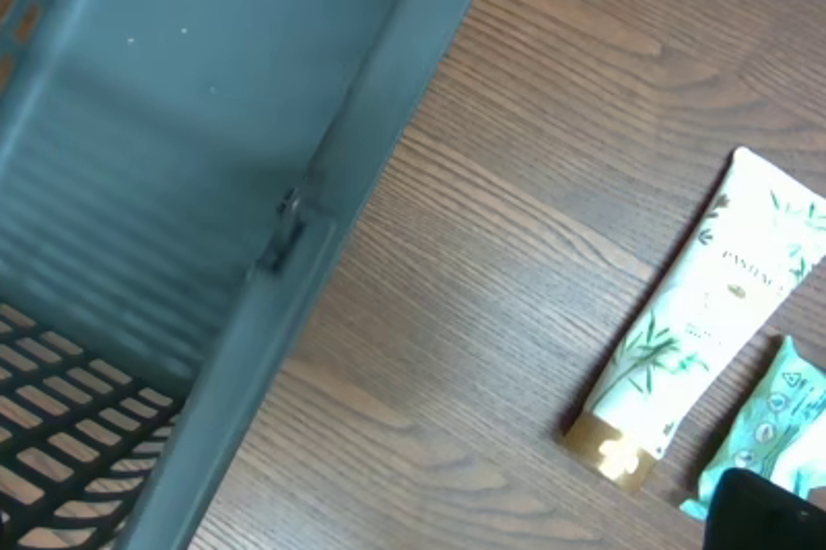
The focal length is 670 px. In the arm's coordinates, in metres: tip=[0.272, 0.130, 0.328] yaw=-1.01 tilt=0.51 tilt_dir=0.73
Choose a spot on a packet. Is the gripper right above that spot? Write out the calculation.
Packet: at (814, 435)
Where the gripper would land: (391, 348)
Gap right in the picture ≈ 0.234 m
Gap up in the picture ≈ -0.042 m
Picture right, in the arm's axes = (cos(yaw), sin(yaw)) = (cos(-1.01), sin(-1.01)) = (0.532, -0.847)
Picture up, in the arm's axes = (-sin(yaw), cos(yaw)) = (0.847, 0.532)
Move = gap right × picture right + gap up × picture up = 0.234 × (0.532, -0.847) + (-0.042) × (0.847, 0.532) = (0.089, -0.221) m
Goal = tip + move = (0.272, 0.130) + (0.089, -0.221) = (0.361, -0.091) m
Length of the move = √(0.089² + (-0.221)²) = 0.238 m
Lined up (within 0.02 m)? 0.238 ≥ 0.02, so no
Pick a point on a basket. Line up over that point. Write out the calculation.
Basket: at (40, 132)
Where the gripper would land: (391, 348)
Gap right in the picture ≈ -0.244 m
Gap up in the picture ≈ 0.145 m
Picture right, in the arm's axes = (cos(yaw), sin(yaw)) = (cos(-1.01), sin(-1.01)) = (0.532, -0.847)
Picture up, in the arm's axes = (-sin(yaw), cos(yaw)) = (0.847, 0.532)
Move = gap right × picture right + gap up × picture up = -0.244 × (0.532, -0.847) + 0.145 × (0.847, 0.532) = (-0.007, 0.284) m
Goal = tip + move = (0.272, 0.130) + (-0.007, 0.284) = (0.265, 0.414) m
Length of the move = √((-0.007)² + 0.284²) = 0.284 m
Lined up already (within 0.02 m)? 0.284 ≥ 0.02, so no
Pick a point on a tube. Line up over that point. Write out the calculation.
Tube: at (773, 227)
Where the gripper would land: (391, 348)
Gap right in the picture ≈ 0.224 m
Gap up in the picture ≈ 0.075 m
Picture right, in the arm's axes = (cos(yaw), sin(yaw)) = (cos(-1.01), sin(-1.01)) = (0.532, -0.847)
Picture up, in the arm's axes = (-sin(yaw), cos(yaw)) = (0.847, 0.532)
Move = gap right × picture right + gap up × picture up = 0.224 × (0.532, -0.847) + 0.075 × (0.847, 0.532) = (0.183, -0.150) m
Goal = tip + move = (0.272, 0.130) + (0.183, -0.150) = (0.455, -0.020) m
Length of the move = √(0.183² + (-0.150)²) = 0.237 m
Lined up already (within 0.02 m)? 0.237 ≥ 0.02, so no
